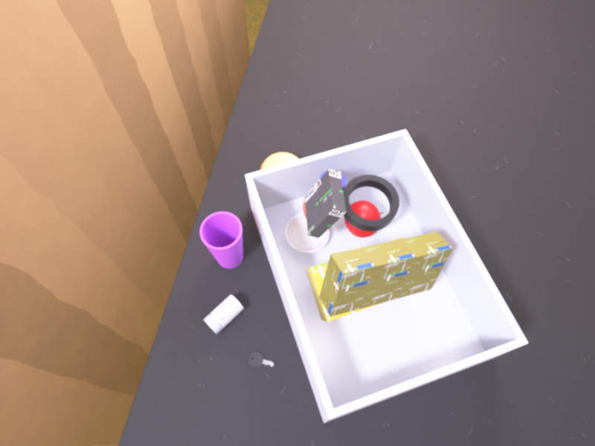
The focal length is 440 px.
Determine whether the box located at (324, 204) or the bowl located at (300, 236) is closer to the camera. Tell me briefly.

the box

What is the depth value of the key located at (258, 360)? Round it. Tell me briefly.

Its depth is about 72 cm.

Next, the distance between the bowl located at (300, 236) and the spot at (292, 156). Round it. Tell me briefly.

Estimated: 16 cm.

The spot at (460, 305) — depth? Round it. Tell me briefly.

Estimated at 76 cm.

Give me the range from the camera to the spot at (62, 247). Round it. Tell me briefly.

Roughly 85 cm from the viewpoint.

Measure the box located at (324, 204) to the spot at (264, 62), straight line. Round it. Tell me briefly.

Around 50 cm.

